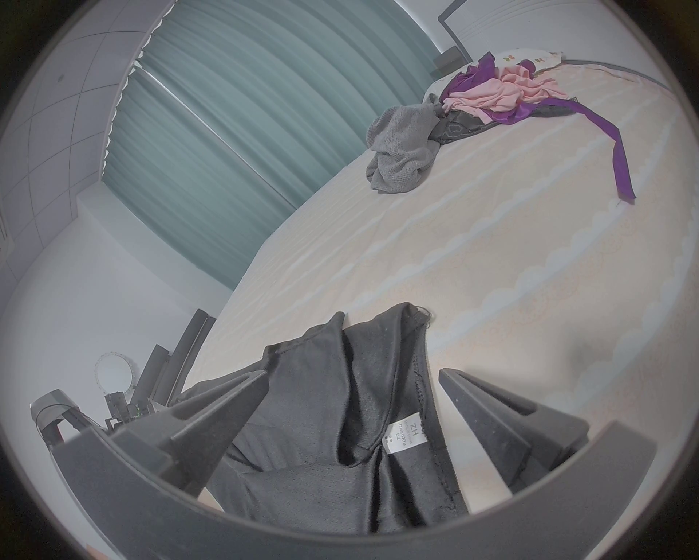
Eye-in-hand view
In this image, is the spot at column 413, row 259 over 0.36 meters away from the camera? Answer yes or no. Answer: No
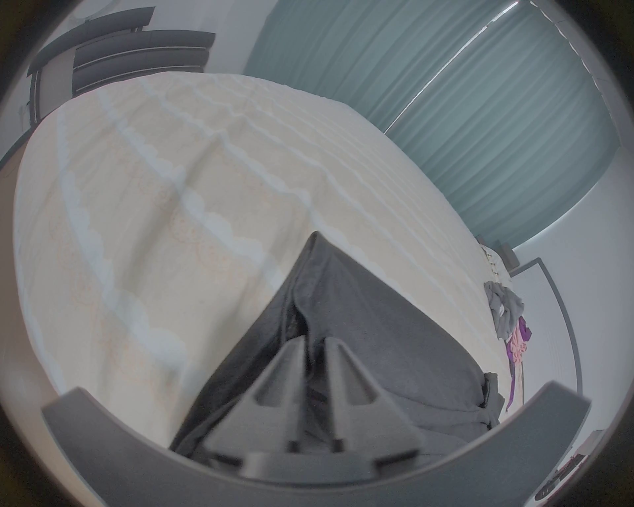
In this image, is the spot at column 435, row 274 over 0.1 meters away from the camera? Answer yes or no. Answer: Yes
